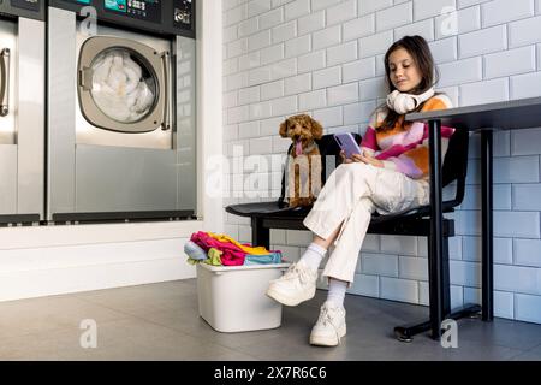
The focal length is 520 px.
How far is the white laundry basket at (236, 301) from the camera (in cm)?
184.5
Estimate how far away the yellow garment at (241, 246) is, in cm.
192.3
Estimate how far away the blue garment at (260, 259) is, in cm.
186.6
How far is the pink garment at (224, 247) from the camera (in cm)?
184.7
